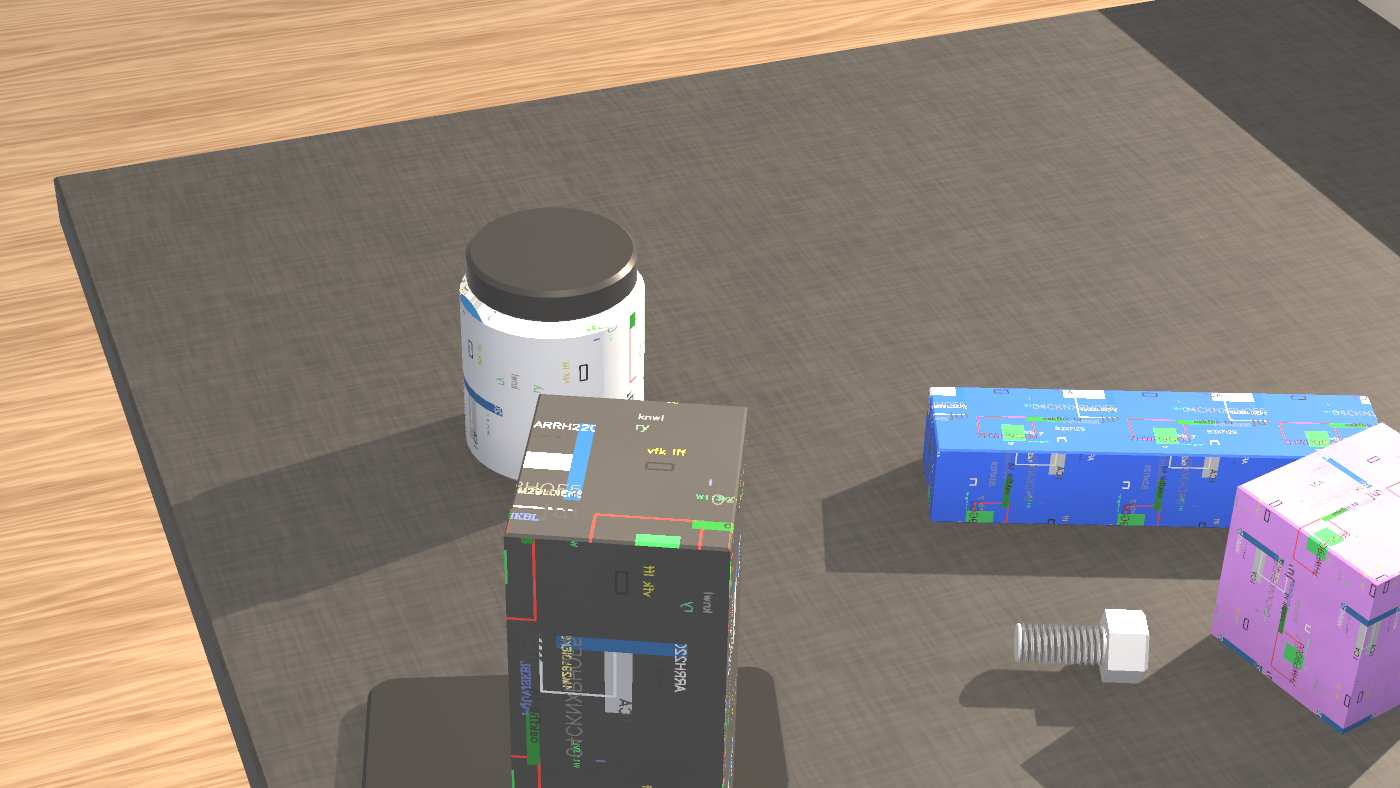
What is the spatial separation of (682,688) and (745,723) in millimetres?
189

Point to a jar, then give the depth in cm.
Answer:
[546, 323], 96.4 cm

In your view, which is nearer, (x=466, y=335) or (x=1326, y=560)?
(x=1326, y=560)

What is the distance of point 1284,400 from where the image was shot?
101.1 cm

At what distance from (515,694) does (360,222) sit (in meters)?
0.537

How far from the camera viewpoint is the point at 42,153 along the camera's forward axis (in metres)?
2.543

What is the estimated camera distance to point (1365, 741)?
0.890 metres

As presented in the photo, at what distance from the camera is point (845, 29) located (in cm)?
283.8

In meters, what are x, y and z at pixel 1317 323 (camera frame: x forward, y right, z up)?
(1.134, 0.298, 0.034)

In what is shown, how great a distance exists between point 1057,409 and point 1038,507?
43mm

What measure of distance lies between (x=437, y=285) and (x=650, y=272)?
0.344ft

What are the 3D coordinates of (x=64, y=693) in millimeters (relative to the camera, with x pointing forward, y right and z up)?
(1829, -494, -233)

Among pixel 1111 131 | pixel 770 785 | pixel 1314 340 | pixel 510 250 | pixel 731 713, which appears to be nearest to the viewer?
pixel 731 713

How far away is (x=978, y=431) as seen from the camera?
0.987 metres

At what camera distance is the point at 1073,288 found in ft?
3.794

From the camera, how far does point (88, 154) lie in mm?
2543

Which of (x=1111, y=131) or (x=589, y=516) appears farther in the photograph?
(x=1111, y=131)

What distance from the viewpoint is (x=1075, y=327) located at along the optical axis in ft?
3.698
